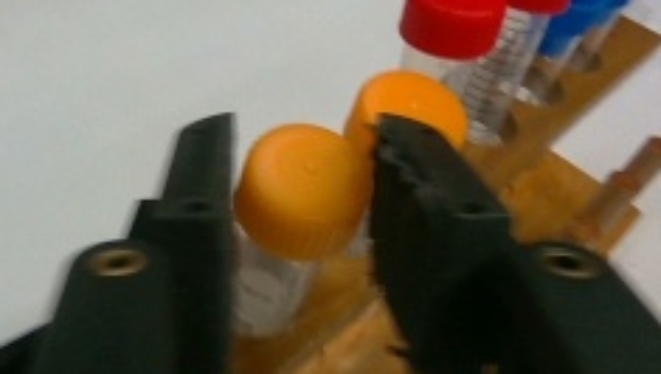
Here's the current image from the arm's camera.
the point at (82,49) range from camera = 11.6 inches.
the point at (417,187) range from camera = 3.3 inches.
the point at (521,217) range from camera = 10.3 inches.
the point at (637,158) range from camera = 8.6 inches.
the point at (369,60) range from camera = 13.4 inches.
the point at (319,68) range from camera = 12.8 inches.
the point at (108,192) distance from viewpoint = 9.5 inches.
